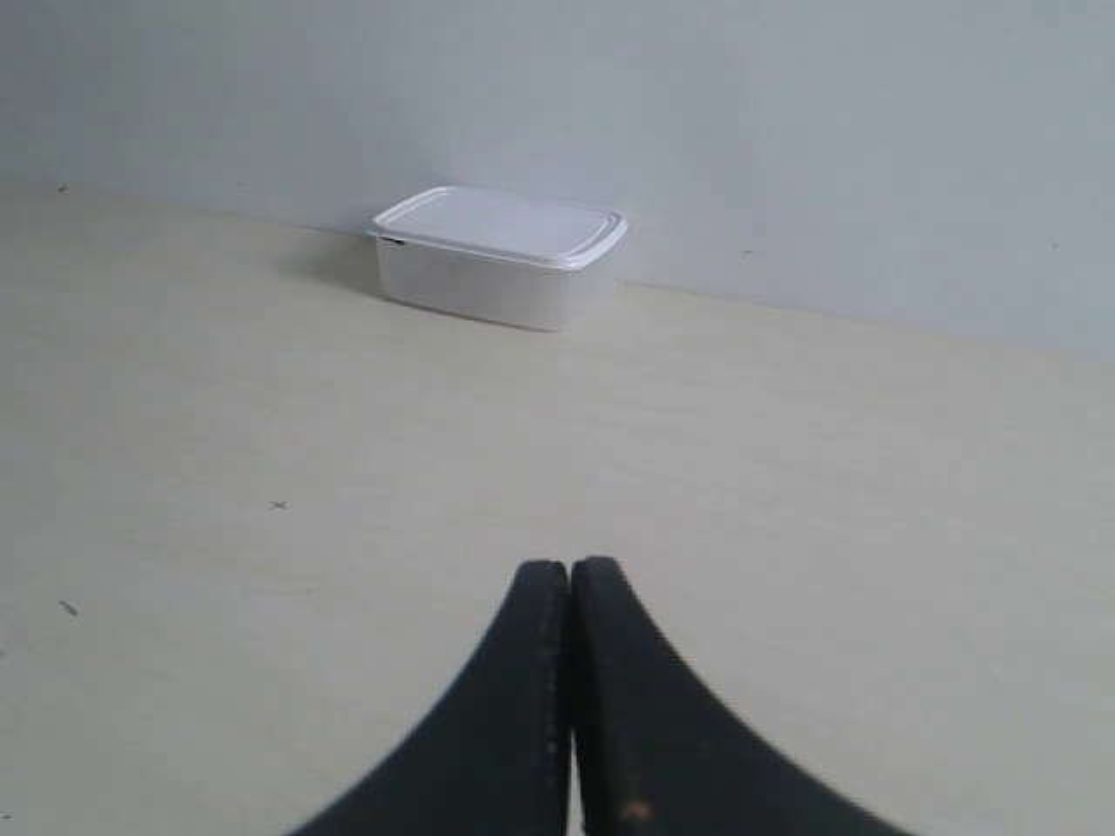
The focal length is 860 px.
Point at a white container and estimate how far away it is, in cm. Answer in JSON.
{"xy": [478, 253], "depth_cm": 64.0}
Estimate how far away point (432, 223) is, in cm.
67.8
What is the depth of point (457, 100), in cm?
71.6
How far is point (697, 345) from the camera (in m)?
0.646
